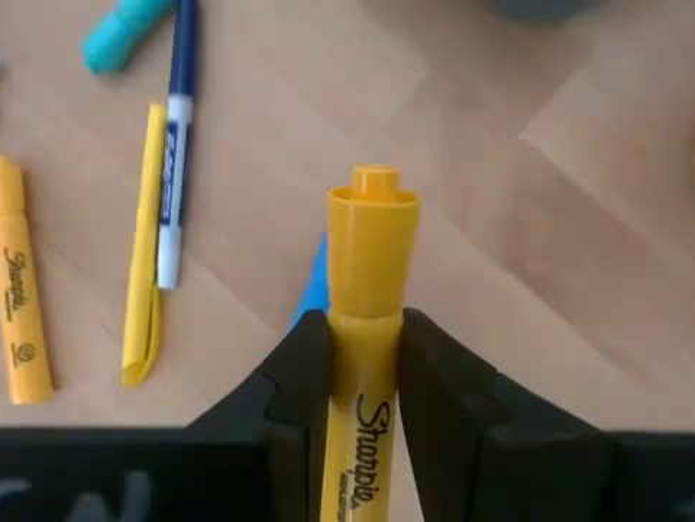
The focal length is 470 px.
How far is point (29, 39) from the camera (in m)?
0.232
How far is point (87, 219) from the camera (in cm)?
23.2
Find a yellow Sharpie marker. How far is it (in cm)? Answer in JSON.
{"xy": [142, 303], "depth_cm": 22.2}
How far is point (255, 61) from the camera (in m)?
0.218
